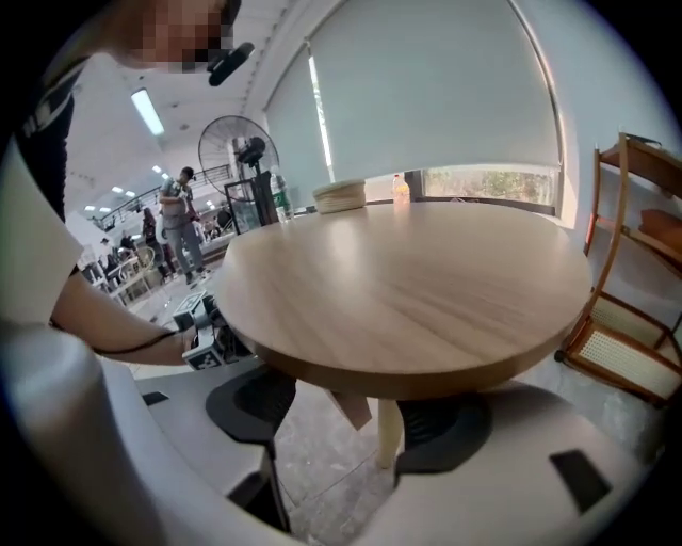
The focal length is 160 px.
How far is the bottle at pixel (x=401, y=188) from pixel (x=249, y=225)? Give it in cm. approx 241.5 centimeters
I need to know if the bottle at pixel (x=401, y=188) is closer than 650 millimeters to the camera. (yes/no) no
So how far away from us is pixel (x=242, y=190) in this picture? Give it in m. I'd estimate 2.108 meters.
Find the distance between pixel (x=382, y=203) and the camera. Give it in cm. Its depth is about 140.3 centimeters.
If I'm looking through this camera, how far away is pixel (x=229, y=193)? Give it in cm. I'd say 200.9 centimeters.
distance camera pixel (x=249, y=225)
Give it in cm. 242.7 centimeters.
